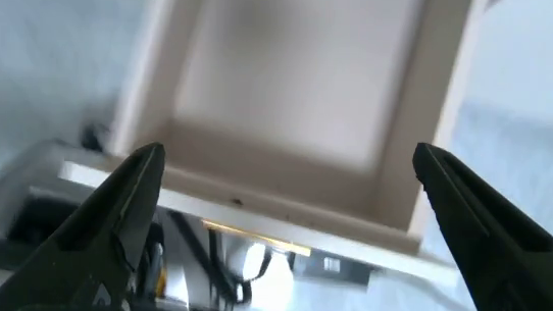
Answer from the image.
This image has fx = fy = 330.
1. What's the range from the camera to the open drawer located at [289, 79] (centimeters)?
From the viewpoint of this photo, the open drawer located at [289, 79] is 51.8 cm away.
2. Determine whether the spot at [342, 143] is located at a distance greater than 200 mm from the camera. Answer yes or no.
yes
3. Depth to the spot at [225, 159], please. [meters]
From the viewpoint of this photo, the spot at [225, 159] is 0.509 m away.
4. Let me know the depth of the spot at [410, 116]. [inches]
From where the picture was taken, the spot at [410, 116] is about 18.6 in away.
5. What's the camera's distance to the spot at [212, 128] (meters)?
The spot at [212, 128] lies at roughly 0.509 m from the camera.
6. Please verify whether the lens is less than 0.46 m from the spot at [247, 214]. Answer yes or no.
yes
